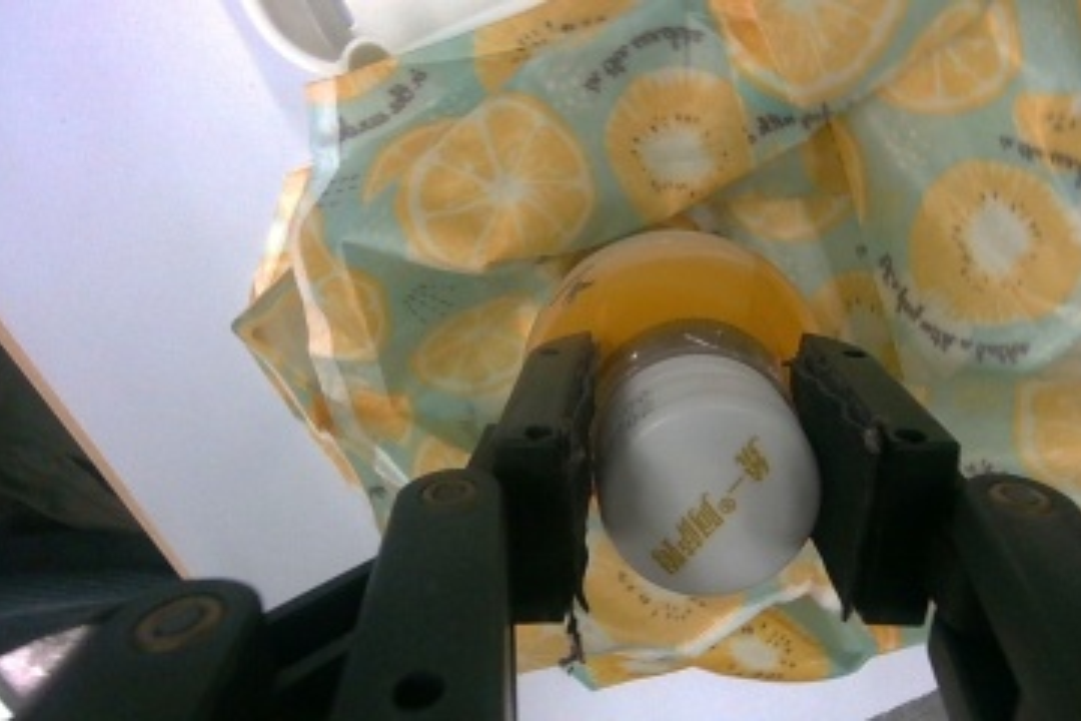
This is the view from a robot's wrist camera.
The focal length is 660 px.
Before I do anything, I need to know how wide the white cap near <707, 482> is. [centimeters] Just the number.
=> 3.1
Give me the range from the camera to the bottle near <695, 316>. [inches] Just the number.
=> 5.0
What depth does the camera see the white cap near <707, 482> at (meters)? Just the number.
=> 0.089
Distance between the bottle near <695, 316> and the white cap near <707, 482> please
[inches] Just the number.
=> 1.8
